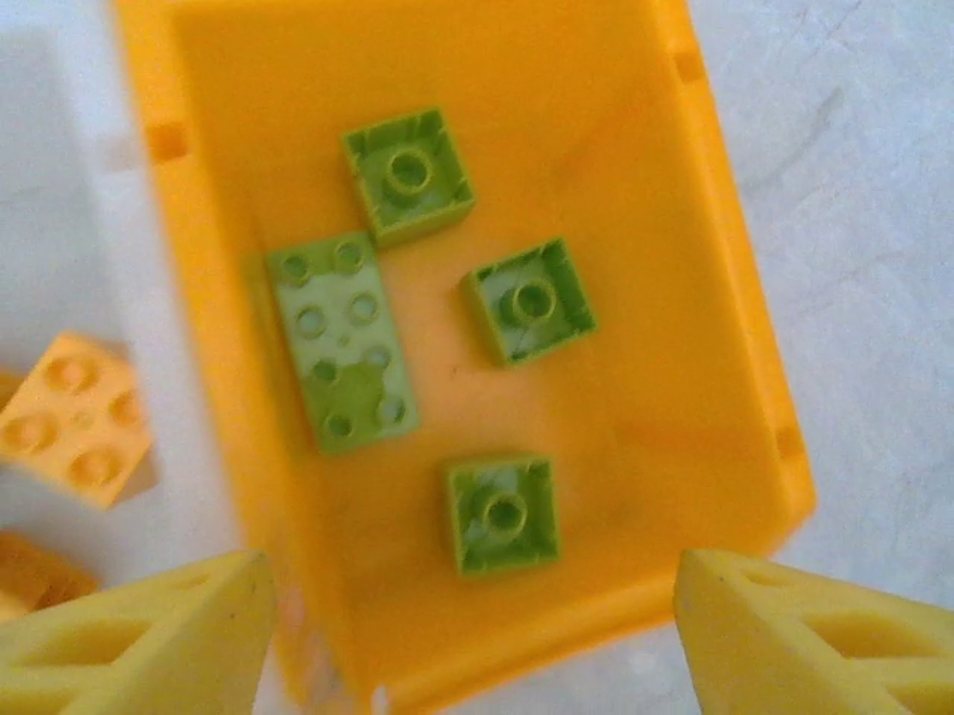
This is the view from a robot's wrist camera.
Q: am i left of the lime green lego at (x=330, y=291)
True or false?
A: False
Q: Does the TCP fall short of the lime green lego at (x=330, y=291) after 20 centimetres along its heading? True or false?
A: False
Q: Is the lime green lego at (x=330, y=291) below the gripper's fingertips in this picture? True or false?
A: False
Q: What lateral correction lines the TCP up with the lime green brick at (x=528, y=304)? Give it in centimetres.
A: Right by 1.8 centimetres
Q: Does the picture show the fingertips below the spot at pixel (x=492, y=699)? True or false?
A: False
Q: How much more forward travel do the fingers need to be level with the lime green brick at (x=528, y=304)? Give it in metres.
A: 0.103 metres
